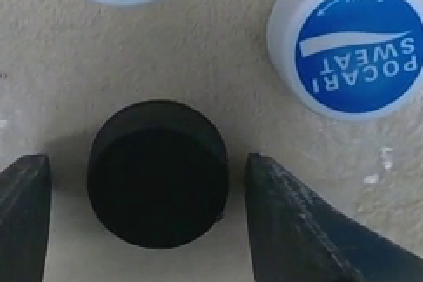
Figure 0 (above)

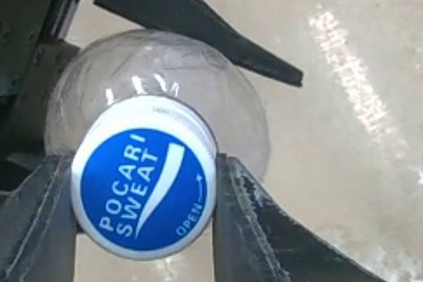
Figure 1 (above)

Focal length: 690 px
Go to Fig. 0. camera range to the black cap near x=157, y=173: 14.0 centimeters
